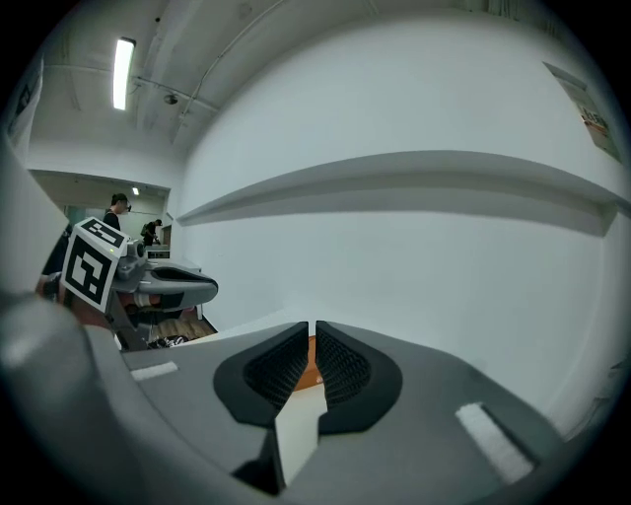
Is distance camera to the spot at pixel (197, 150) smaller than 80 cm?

No

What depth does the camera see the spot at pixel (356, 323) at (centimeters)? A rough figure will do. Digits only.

60

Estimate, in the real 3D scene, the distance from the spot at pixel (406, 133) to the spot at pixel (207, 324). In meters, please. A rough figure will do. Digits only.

2.36

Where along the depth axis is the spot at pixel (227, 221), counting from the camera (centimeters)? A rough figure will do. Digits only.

121

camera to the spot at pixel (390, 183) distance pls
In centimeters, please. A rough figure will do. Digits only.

52

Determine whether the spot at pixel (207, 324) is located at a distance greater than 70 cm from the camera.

Yes

